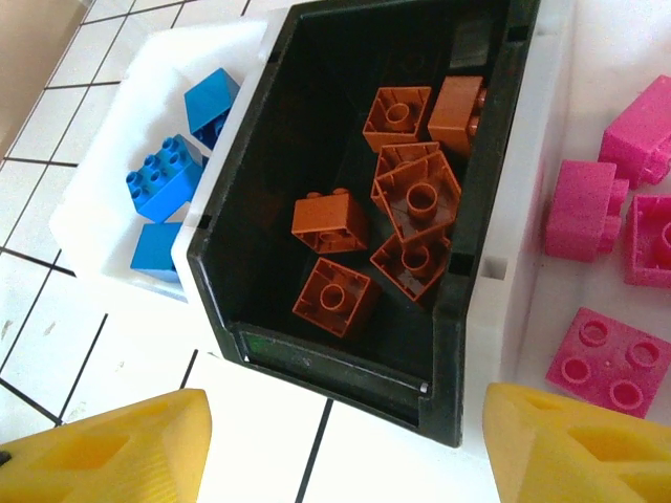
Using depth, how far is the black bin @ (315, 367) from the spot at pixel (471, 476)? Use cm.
Around 8.0 centimetres.
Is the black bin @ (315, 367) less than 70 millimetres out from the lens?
No.
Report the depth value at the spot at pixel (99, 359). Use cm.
Close to 29.6 centimetres.
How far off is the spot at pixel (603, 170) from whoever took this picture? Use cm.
It's about 15.9 centimetres away.
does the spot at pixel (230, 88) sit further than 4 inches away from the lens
Yes.
